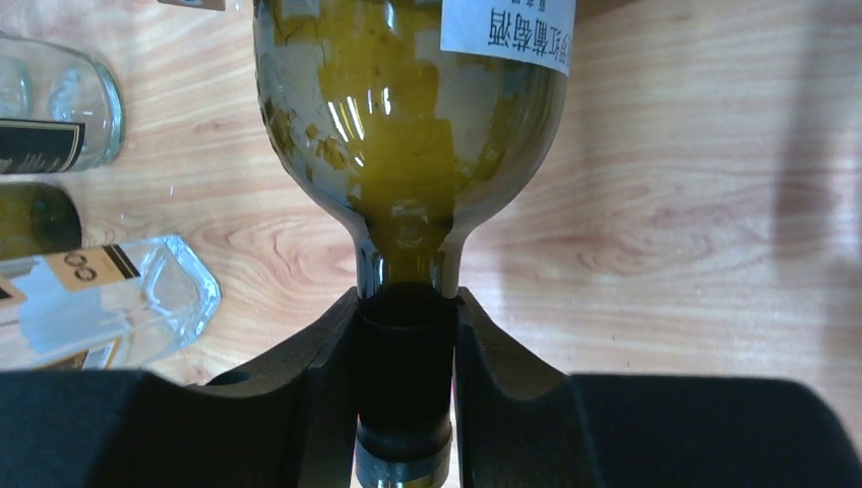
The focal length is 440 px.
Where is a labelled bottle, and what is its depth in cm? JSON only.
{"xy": [61, 102], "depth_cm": 26.5}
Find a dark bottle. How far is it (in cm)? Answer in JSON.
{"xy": [40, 223], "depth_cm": 32.4}
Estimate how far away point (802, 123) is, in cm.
14.0
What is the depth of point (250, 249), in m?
0.264
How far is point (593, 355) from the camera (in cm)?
18.3
